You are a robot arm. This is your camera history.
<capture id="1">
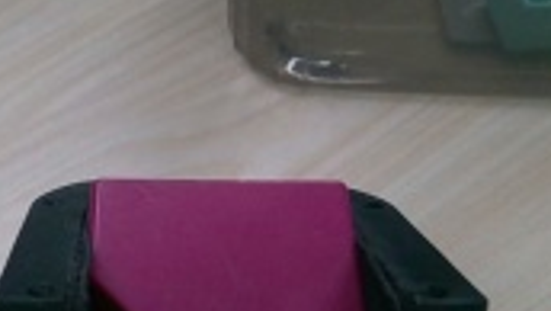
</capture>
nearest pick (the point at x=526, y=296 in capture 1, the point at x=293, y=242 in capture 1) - The point at x=293, y=242 in capture 1
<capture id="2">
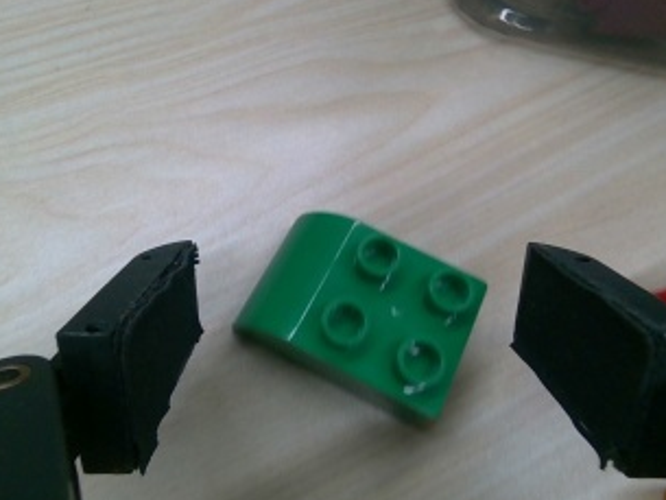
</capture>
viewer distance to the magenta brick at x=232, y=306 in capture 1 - 86 mm
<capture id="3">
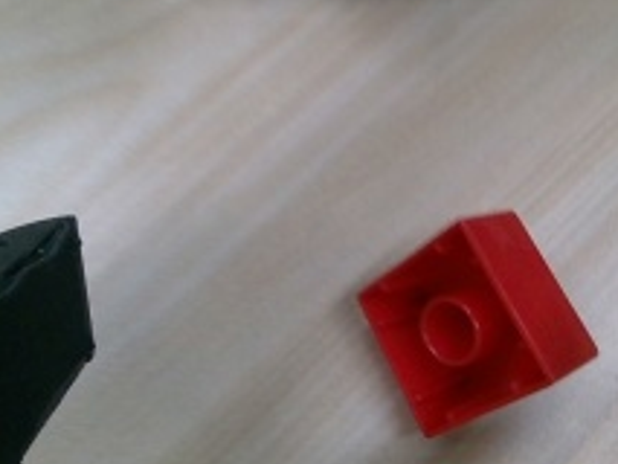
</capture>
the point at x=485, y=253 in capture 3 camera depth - 111 mm
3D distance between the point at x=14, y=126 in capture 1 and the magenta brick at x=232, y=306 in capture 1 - 159 mm
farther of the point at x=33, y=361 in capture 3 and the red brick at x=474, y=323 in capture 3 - The red brick at x=474, y=323 in capture 3
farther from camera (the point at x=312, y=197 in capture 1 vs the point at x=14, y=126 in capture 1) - The point at x=14, y=126 in capture 1
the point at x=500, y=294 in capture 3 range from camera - 109 mm
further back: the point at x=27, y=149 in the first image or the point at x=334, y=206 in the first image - The point at x=27, y=149 in the first image
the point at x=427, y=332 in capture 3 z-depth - 119 mm
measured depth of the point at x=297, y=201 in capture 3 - 151 mm
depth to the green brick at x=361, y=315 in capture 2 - 102 mm
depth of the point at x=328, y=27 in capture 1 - 256 mm
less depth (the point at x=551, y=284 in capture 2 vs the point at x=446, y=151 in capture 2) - The point at x=551, y=284 in capture 2
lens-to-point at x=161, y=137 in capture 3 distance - 155 mm
